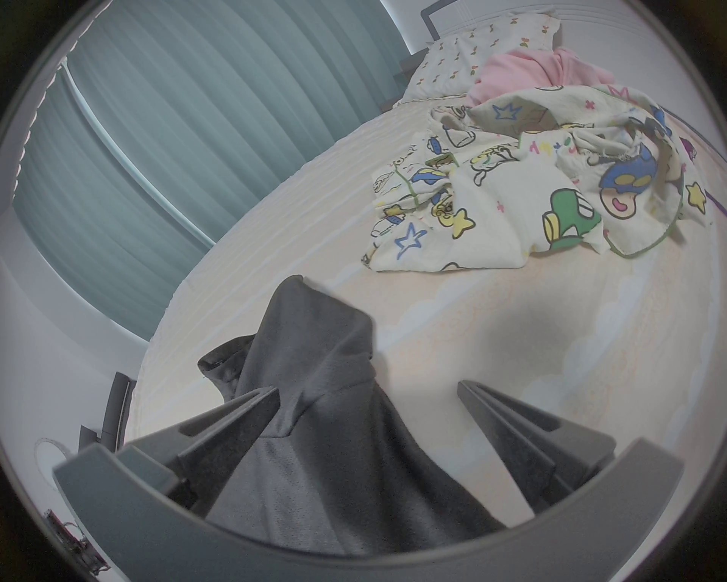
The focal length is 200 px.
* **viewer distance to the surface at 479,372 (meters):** 0.084
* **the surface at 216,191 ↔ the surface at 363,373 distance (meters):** 1.437
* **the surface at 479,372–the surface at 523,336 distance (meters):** 0.030
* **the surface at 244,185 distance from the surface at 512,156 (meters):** 1.374
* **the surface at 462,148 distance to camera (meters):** 0.146
